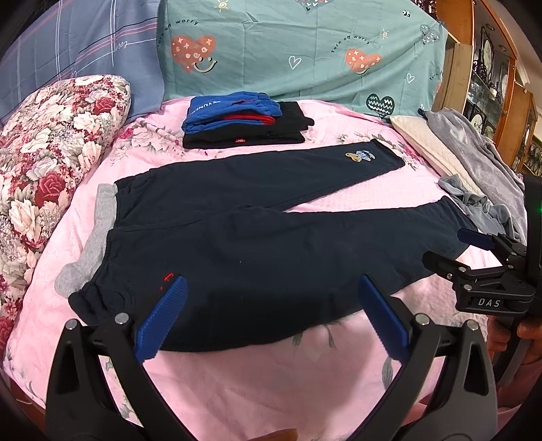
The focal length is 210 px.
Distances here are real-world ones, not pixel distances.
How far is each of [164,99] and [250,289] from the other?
2.337 feet

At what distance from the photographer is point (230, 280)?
0.197 m

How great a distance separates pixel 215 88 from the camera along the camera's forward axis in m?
0.594

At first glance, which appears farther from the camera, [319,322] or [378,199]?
[378,199]

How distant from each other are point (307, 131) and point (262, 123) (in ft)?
0.451

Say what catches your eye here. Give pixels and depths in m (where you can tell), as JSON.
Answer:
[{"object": "pink bedspread", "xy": [264, 372], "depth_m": 0.134}, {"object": "floral pillow", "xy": [50, 153]}]

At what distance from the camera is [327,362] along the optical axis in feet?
0.464

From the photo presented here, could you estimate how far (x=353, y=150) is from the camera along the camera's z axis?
1.558 ft

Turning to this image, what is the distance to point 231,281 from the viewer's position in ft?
0.642

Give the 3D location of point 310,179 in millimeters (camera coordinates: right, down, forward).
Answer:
(70, -64, 356)

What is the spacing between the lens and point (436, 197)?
1.287 ft

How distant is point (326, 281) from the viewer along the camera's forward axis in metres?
0.205

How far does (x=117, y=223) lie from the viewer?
9.20 inches

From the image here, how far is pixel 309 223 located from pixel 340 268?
7.5 cm

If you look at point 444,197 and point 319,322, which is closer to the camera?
point 319,322

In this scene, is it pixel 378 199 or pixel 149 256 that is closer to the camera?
pixel 149 256

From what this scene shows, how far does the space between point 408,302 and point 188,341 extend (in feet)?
0.762

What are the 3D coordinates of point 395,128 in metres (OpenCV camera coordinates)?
(0.500, -0.348, 0.675)
